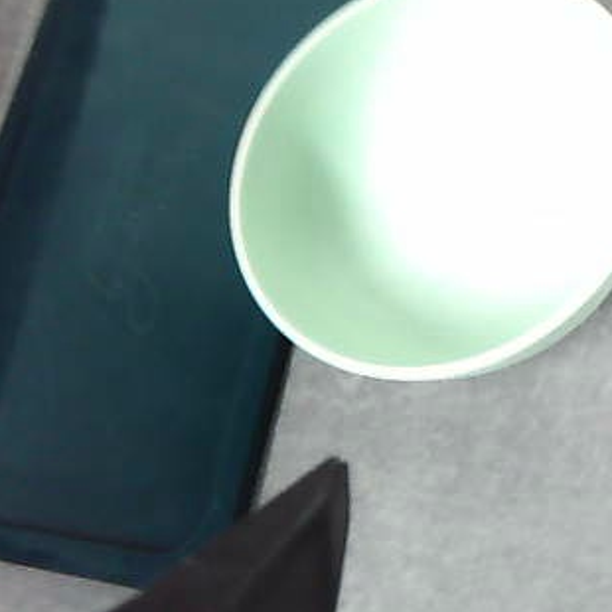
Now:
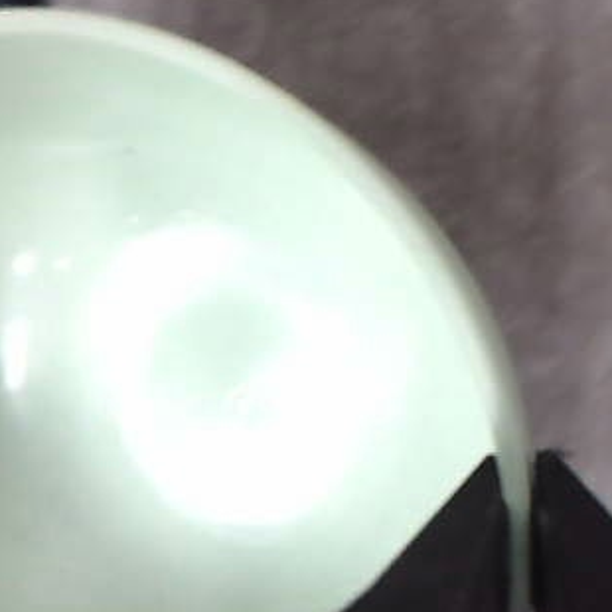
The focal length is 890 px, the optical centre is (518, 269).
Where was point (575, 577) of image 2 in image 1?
on the gripper
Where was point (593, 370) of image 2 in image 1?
out of view
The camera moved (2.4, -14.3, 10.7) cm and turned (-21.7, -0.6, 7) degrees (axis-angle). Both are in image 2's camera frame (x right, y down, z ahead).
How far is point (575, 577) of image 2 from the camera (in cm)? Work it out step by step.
In image 1: it moves with the camera, so can't triangulate
Estimated depth ≈ 9.0 cm
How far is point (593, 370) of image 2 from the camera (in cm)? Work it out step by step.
In image 1: out of view, so can't triangulate
Estimated depth ≈ 16.5 cm
